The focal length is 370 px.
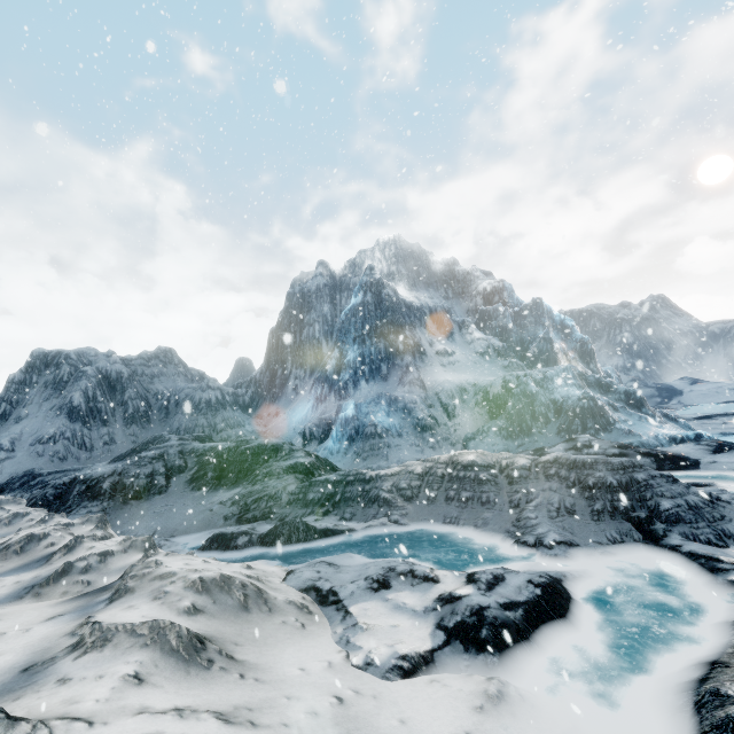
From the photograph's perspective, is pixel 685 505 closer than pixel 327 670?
No

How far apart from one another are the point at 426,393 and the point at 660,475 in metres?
19.2

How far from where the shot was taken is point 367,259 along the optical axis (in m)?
52.8

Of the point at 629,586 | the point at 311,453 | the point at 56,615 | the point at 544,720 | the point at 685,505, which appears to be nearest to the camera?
the point at 544,720

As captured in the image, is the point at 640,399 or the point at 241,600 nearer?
the point at 241,600

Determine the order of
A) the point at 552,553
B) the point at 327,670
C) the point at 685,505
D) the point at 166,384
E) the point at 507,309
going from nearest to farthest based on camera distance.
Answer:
the point at 327,670 < the point at 552,553 < the point at 685,505 < the point at 166,384 < the point at 507,309

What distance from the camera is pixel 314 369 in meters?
44.1

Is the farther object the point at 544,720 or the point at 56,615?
the point at 56,615

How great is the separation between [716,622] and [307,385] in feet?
128

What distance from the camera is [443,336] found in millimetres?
40438

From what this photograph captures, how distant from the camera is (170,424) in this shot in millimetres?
30453

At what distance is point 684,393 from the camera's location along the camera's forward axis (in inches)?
2311

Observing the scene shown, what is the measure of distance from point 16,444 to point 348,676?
30868 millimetres

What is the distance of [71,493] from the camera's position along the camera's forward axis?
48.4ft

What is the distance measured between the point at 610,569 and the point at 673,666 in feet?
8.73

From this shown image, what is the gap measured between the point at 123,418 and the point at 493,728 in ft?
107

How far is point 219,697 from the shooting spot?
11.6 ft

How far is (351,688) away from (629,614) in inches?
181

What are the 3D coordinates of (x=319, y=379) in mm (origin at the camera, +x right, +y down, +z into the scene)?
(-5029, 1273, 38781)

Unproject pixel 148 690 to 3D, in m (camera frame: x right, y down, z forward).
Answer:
(-2.03, 3.01, 3.41)

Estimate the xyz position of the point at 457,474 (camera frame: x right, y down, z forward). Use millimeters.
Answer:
(2984, 3554, 12164)

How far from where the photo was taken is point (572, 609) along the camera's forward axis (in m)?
5.60

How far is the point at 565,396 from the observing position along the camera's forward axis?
2334cm
